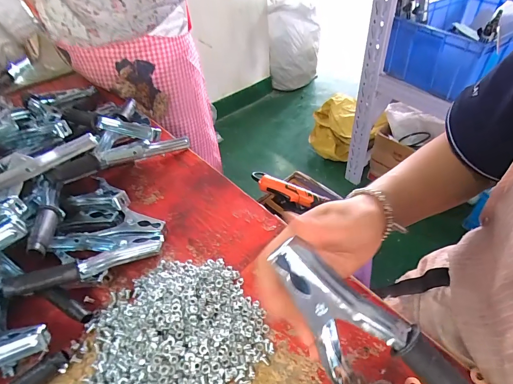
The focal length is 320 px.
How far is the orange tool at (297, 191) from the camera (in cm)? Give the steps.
Edges: (259, 178), (323, 203)
Physical size across the line of sight ≈ 17.2 cm
Size in pixels = √((323 - 259)² + (203 - 178)²) = 69 px
Distance = focal length · physical size / size in pixels = 320 · 17.2 / 69 = 79.8 cm
